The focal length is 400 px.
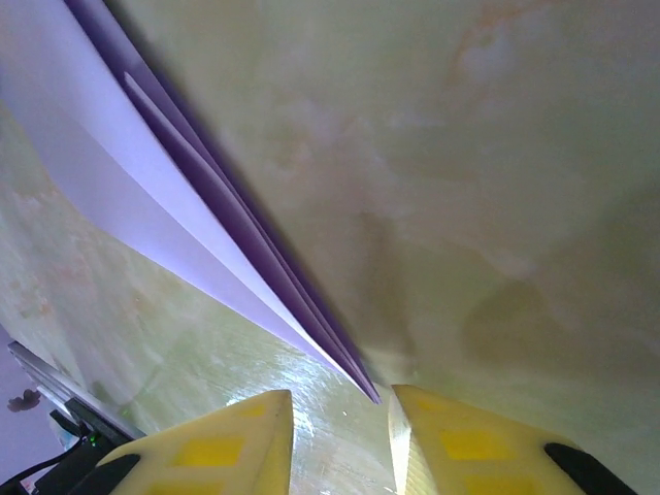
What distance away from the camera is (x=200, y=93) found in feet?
0.295

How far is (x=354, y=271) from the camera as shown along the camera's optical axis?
89 millimetres

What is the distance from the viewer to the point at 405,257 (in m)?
0.079

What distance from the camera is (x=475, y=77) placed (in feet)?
0.184

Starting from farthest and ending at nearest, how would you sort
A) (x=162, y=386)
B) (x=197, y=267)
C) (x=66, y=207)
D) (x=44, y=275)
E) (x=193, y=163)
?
(x=44, y=275) > (x=162, y=386) > (x=66, y=207) > (x=197, y=267) > (x=193, y=163)

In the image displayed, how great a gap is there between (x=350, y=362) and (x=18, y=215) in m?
0.224

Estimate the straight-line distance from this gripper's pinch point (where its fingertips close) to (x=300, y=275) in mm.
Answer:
32

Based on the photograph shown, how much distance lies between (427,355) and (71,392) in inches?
18.89

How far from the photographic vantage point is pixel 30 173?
0.180m

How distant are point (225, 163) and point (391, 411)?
71mm

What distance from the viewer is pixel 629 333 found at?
60mm

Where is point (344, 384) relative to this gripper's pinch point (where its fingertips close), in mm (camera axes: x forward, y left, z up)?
(19, -2, -2)

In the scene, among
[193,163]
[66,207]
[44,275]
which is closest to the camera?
[193,163]

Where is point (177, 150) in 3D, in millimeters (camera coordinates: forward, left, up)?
(101, 39, 25)

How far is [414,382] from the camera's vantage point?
9.5 centimetres

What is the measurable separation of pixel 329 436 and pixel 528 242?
0.099 meters

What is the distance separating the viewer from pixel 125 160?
12.0 cm

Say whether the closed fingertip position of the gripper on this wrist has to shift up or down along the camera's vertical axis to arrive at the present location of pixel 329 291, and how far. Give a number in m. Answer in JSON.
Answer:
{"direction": "up", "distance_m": 0.026}

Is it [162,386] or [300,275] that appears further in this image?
[162,386]

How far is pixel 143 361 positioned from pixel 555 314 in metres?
0.210

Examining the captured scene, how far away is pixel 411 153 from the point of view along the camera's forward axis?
6.7cm

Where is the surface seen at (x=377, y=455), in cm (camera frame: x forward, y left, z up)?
(12.0, -1.4, -6.2)

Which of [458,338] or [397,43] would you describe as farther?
[458,338]

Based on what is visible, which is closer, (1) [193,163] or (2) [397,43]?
(2) [397,43]

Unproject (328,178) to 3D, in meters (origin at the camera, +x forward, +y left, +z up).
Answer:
(0.080, 0.001, 0.014)

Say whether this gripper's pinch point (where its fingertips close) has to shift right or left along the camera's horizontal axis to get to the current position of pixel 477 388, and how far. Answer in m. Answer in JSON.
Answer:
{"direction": "right", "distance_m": 0.029}
